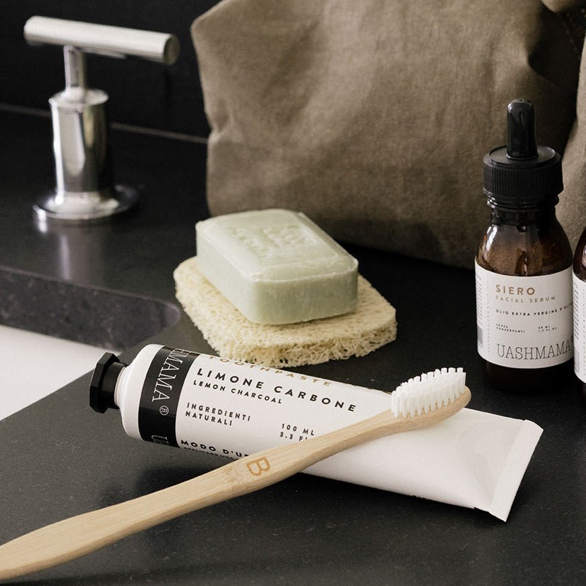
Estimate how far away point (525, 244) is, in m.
0.80
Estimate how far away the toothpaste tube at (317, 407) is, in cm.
75.5
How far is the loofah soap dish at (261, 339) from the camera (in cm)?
86.7
